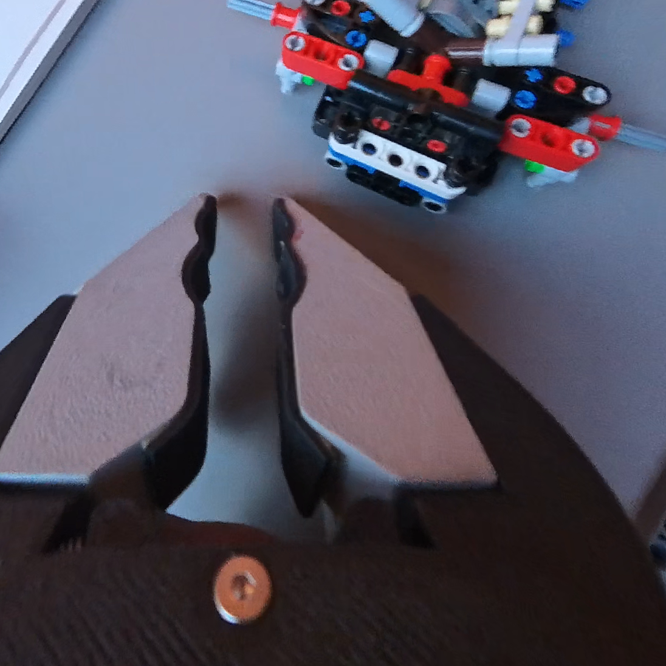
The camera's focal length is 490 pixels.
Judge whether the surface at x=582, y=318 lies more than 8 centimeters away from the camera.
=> yes
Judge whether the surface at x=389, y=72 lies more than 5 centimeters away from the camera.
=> yes
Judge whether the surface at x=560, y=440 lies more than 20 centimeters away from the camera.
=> no
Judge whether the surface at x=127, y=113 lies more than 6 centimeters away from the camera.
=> yes
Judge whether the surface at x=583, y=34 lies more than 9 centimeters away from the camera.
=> yes
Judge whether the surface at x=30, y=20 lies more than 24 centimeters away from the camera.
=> no
